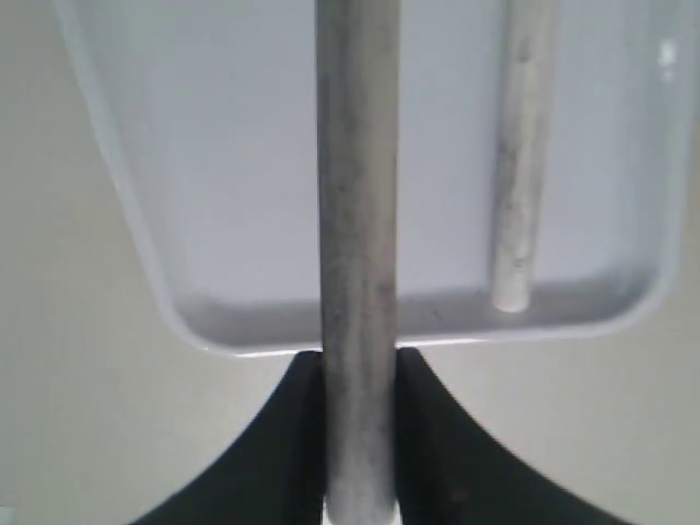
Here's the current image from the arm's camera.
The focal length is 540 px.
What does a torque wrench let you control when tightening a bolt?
How much turning force is applied.
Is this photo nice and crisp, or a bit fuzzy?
It's rather fuzzy, with soft, blurred edges throughout.
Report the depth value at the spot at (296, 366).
10.8 cm.
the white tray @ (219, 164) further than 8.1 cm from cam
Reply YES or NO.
YES.
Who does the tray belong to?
The photo can't tell me that.
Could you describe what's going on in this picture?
A pale, mottled rod is held upright between dark gripper fingers at the bottom of the view. Behind it, a whitish tray with rounded corners sits on a plain beige-grey surface. A second, similar-looking stick lies inside the tray on the right.
